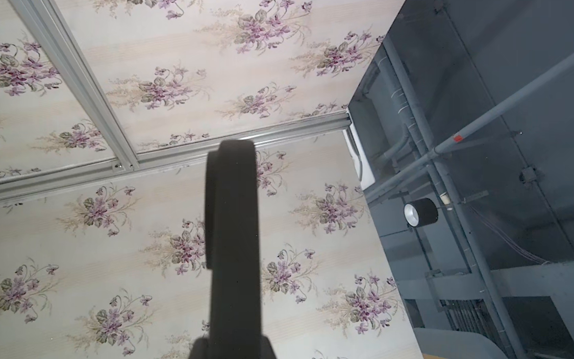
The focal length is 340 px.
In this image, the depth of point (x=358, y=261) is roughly 87 cm.
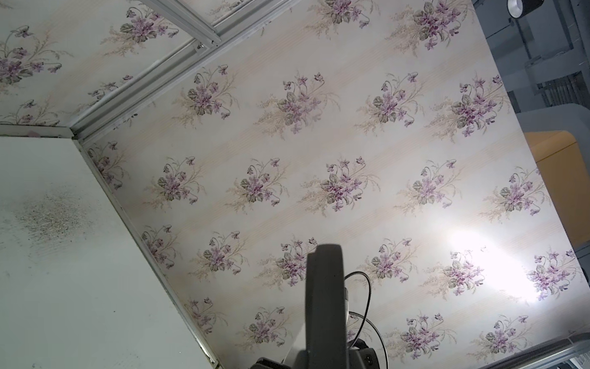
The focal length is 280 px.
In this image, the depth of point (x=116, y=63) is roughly 65 cm.
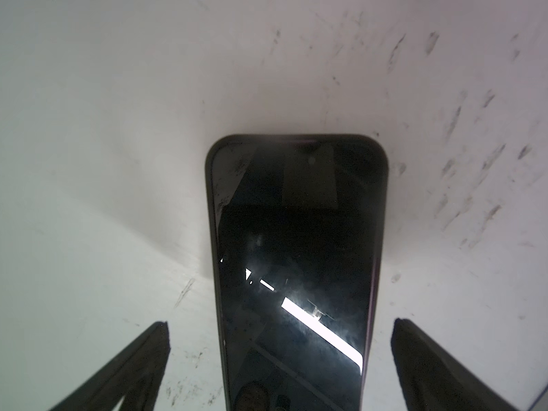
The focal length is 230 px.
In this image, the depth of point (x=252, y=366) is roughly 12 cm.
